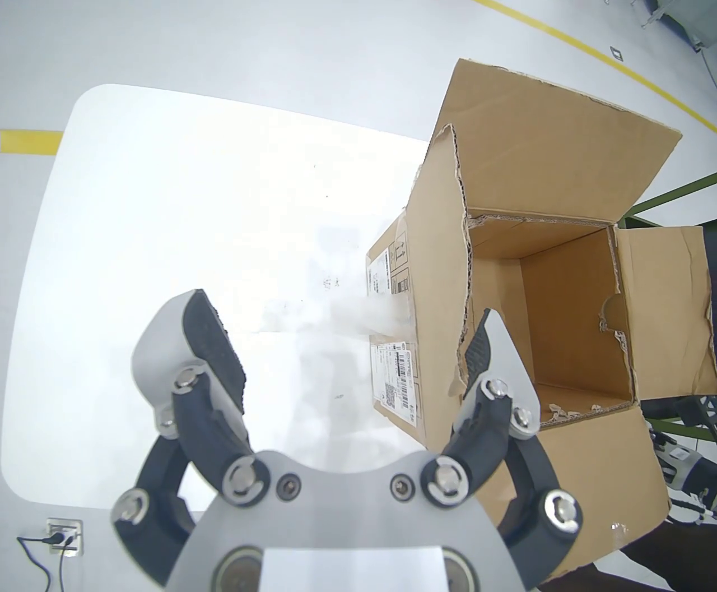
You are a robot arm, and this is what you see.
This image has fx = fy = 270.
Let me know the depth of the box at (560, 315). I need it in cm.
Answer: around 41.3 centimeters
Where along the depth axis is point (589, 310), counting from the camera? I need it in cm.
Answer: around 37.0 centimeters
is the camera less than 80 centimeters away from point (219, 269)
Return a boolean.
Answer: true
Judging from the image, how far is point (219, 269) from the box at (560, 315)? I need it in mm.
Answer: around 525 millimeters
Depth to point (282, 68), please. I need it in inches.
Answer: around 43.2 inches
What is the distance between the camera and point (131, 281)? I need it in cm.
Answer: around 34.3 centimeters
